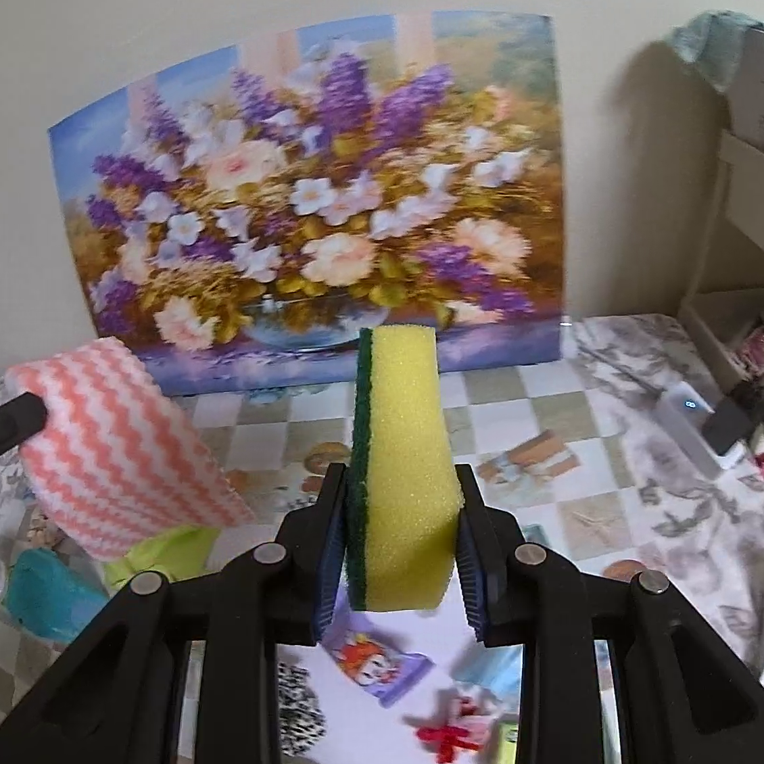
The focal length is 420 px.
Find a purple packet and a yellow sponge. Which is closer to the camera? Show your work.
Purple packet: at (385, 671), depth ≈ 23.8 cm
Yellow sponge: at (403, 485), depth ≈ 9.9 cm
Comparison: 9.9 < 23.8
Answer: yellow sponge
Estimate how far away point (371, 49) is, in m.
0.31
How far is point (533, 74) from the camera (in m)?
0.32
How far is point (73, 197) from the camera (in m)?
0.37
